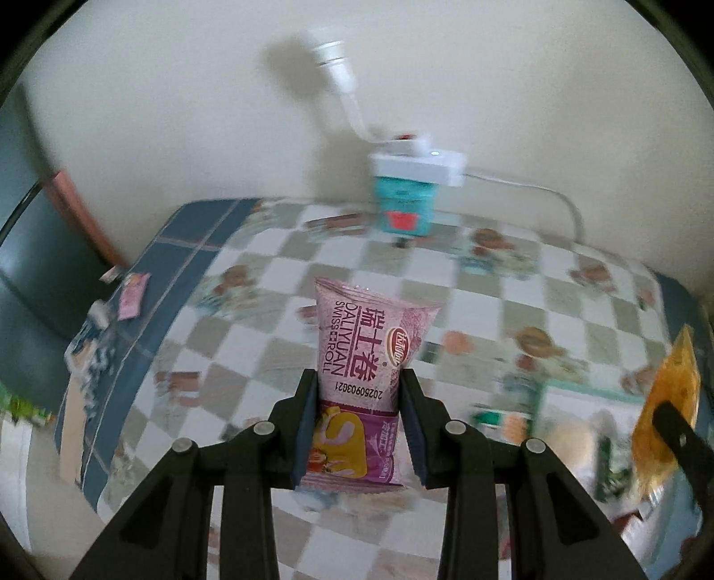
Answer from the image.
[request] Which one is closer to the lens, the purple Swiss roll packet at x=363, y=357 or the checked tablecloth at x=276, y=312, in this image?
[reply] The purple Swiss roll packet
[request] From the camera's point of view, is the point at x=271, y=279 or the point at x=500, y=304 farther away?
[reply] The point at x=271, y=279
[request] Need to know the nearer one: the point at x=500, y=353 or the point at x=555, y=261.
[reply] The point at x=500, y=353
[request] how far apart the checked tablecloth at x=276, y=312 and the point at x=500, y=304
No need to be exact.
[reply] 288 millimetres
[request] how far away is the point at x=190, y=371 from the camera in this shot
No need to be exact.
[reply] 316 millimetres
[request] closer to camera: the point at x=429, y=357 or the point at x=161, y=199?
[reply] The point at x=429, y=357
